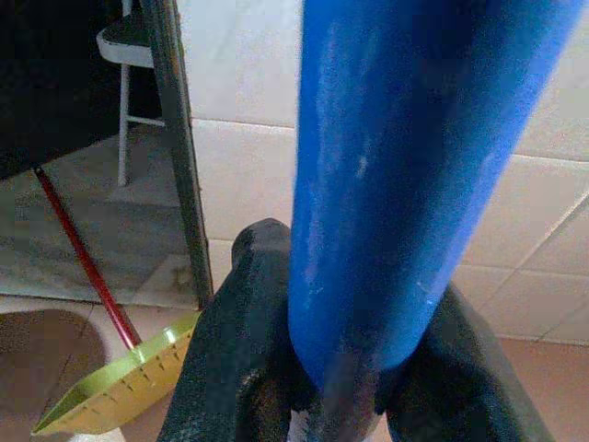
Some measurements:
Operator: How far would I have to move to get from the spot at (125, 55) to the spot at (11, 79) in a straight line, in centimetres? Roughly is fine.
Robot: 34
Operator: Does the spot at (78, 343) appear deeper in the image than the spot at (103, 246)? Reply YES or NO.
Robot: NO.
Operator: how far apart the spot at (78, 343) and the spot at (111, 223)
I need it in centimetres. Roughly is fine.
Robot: 31
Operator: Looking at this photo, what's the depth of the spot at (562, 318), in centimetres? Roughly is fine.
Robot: 75
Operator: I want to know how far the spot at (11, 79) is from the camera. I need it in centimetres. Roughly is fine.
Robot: 88
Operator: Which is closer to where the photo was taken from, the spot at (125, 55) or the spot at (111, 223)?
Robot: spot at (125, 55)
